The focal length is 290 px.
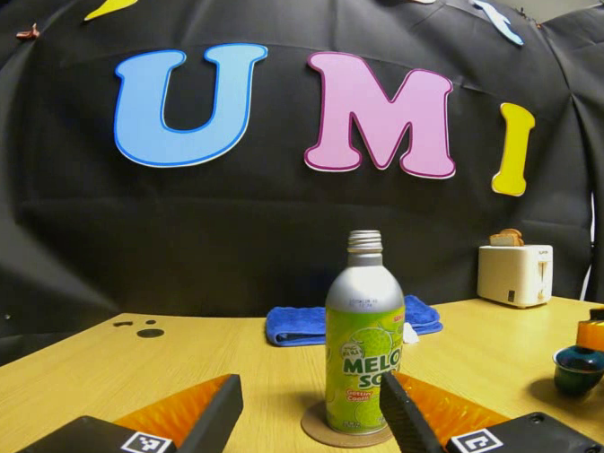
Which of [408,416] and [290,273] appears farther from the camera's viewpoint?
[290,273]

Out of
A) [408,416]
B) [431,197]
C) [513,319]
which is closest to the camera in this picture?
[408,416]

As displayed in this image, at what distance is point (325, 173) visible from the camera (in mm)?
559

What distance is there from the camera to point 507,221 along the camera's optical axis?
2.198ft

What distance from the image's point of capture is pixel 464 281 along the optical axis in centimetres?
67.1

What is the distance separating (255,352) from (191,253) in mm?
264

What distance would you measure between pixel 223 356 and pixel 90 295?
1.268 ft

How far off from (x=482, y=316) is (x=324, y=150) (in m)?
0.53

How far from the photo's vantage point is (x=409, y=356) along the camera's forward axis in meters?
0.36

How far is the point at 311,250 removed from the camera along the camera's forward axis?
58.1cm

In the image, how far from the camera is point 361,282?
19.0 centimetres

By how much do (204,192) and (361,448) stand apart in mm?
517

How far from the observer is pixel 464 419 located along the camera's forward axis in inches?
2.91

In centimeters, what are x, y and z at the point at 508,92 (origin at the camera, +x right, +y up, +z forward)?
(60.2, 46.7, 59.6)

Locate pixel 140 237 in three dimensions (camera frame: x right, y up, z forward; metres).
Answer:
(-0.329, -0.020, 0.519)

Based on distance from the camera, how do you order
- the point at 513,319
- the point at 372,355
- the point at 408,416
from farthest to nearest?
the point at 513,319 > the point at 372,355 > the point at 408,416

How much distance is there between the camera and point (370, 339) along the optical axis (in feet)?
0.59

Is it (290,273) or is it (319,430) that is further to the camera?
(290,273)

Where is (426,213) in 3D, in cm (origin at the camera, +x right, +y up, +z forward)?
(28.7, 3.6, 61.6)

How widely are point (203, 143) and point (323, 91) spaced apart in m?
0.27

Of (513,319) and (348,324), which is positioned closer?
(348,324)

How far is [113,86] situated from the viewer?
1.465ft

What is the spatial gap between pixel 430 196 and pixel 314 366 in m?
0.48
